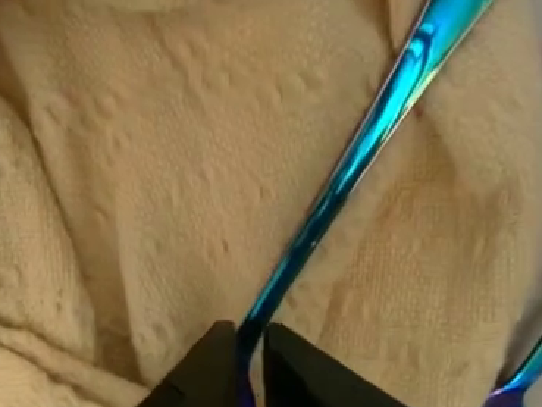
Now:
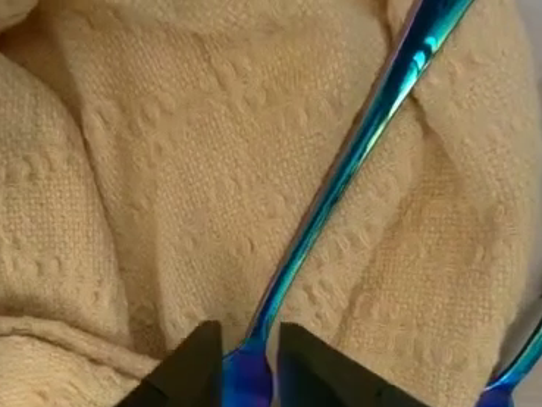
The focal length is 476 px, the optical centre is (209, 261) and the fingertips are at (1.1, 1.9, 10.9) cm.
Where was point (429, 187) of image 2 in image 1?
[421, 172]
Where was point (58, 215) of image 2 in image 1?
[12, 222]
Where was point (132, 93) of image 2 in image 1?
[82, 83]
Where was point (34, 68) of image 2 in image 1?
out of view
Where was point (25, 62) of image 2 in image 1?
out of view
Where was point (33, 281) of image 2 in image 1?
out of view
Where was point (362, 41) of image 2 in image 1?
[335, 5]
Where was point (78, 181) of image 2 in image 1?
[30, 185]
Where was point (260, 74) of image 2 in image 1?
[219, 51]
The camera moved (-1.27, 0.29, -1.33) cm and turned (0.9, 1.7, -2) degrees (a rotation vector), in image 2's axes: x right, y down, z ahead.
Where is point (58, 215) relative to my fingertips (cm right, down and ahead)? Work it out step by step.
Match in image 1: (12, 222)
Lens distortion: small
Without the rotation = (12, 222) rotated by (-0.9, -1.7, 2) degrees = (-3, 222)
Parallax in x = -3 - 58 = -61 px
Pixels from centre = -3 - 209 = -212 px
Depth = (focal length · move right - pixels from centre · move ahead) / parallax = (476 · (-1.27) - (-212) · (-1.33)) / (-61) = (-604.52 - 281.96) / (-61) = -886.48 / (-61) = 14.5 cm
Right of the camera = (x - centre x) · depth / focal length = (58 - 209) · 14.5 / 476 = -4.6 cm
Down from the camera = (y - centre y) · depth / focal length = (215 - 261) · 14.5 / 476 = -1.4 cm
Offset = (right, down, depth) - fingertips = (-4.6, -1.4, 14.5) - (1.1, 1.9, 10.9) = (-5.7, -3.3, 3.6) cm
If I closed now, would that point be between the fingertips? no
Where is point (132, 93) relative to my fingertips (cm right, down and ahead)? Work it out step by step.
Match in image 1: (82, 83)
Lens distortion: small
Without the rotation = (82, 83) rotated by (-0.9, -1.7, 2) degrees = (74, 85)
Parallax in x = 74 - 132 = -58 px
Pixels from centre = 74 - 209 = -135 px
Depth = (focal length · move right - pixels from centre · move ahead) / parallax = (476 · (-1.27) - (-135) · (-1.33)) / (-58) = (-604.52 - 179.55) / (-58) = -784.07 / (-58) = 13.5 cm
Right of the camera = (x - centre x) · depth / focal length = (132 - 209) · 13.5 / 476 = -2.2 cm
Down from the camera = (y - centre y) · depth / focal length = (93 - 261) · 13.5 / 476 = -4.8 cm
Offset = (right, down, depth) - fingertips = (-2.2, -4.8, 13.5) - (1.1, 1.9, 10.9) = (-3.3, -6.7, 2.6) cm
If I closed now, would that point be between the fingertips? no
